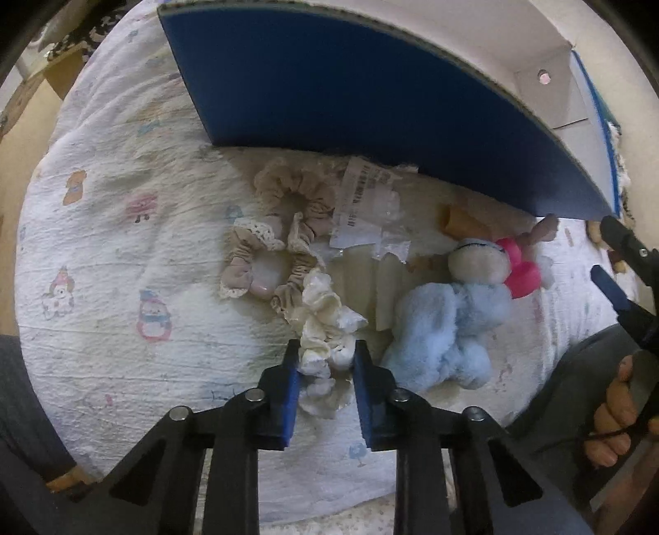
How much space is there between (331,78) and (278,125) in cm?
5.0

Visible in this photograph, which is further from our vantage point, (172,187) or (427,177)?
(427,177)

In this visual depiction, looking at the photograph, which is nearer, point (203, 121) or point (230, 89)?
point (230, 89)

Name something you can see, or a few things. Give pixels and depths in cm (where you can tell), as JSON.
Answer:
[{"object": "pink bow", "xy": [524, 278], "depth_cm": 14.2}, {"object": "blue cardboard box", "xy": [329, 82], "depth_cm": 7.0}, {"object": "crumpled clear wrapper", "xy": [363, 205]}, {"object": "cream scrunchie", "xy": [325, 321], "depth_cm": 10.2}]

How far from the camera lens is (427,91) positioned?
65mm

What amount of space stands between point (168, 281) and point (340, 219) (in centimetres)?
10.2

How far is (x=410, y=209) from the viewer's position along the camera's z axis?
6.33 inches

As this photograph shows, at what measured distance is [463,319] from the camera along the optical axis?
11.7 cm

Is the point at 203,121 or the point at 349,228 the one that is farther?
the point at 349,228

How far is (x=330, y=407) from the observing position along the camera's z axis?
107mm

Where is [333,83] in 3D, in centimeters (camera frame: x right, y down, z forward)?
(0.3, -7.0, 7.0)

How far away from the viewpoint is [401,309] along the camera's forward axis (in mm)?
131

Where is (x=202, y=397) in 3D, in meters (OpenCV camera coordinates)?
(-0.061, 0.057, 0.104)

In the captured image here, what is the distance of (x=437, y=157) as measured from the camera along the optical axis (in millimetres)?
128

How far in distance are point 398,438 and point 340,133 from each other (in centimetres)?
13.6

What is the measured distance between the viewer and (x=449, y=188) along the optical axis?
0.575ft

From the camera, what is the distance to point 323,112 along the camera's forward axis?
3.72 inches

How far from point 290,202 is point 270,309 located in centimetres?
5.6
